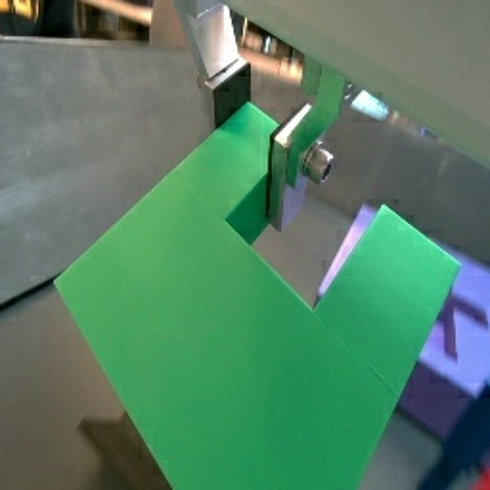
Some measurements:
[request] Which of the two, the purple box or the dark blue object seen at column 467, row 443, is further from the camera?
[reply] The purple box
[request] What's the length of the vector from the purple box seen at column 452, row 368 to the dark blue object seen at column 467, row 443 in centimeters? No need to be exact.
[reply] Roughly 7 cm
